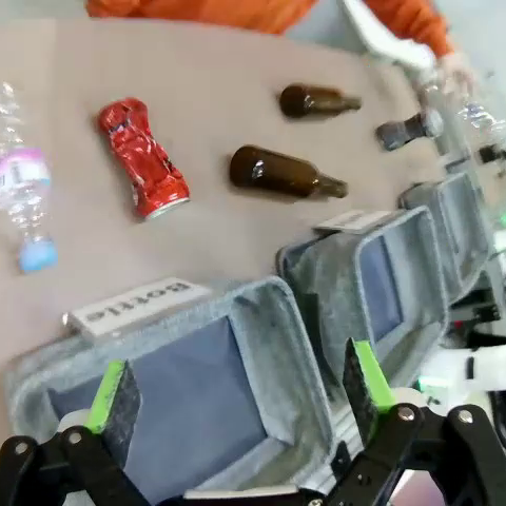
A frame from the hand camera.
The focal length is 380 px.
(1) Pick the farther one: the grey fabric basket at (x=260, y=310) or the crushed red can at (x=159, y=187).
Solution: the grey fabric basket
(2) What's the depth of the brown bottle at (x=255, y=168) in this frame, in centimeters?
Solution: 42.9 cm
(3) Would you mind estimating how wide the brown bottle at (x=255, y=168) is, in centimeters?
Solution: 4.5 cm
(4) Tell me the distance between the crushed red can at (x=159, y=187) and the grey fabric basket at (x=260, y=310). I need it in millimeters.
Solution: 172 mm
